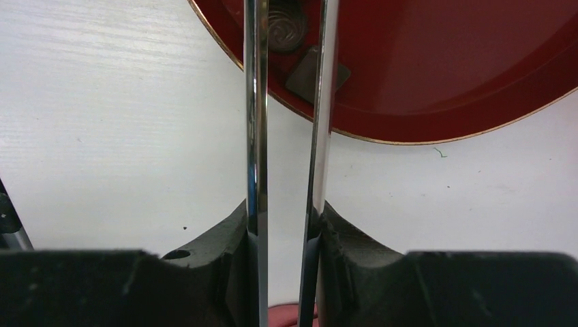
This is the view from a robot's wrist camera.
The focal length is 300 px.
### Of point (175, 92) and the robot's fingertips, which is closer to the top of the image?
Point (175, 92).

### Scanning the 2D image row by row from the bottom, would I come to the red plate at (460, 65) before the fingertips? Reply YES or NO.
NO.

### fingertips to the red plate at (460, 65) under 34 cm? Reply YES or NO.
YES.

